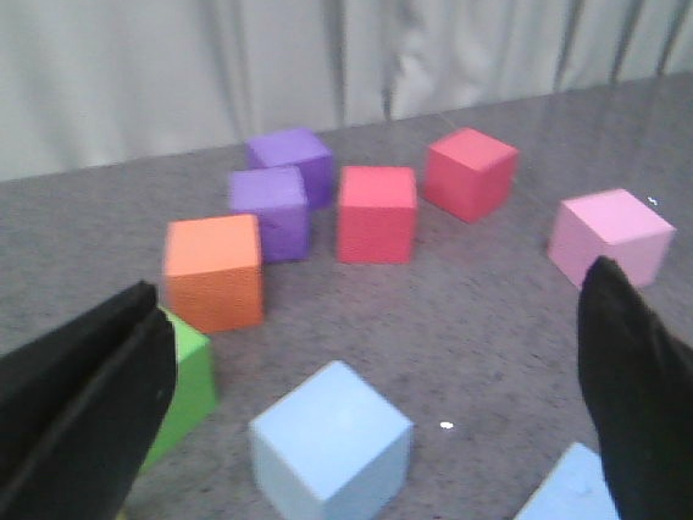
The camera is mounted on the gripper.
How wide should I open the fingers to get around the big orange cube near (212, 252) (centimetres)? 6.1
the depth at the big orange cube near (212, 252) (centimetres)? 41.6
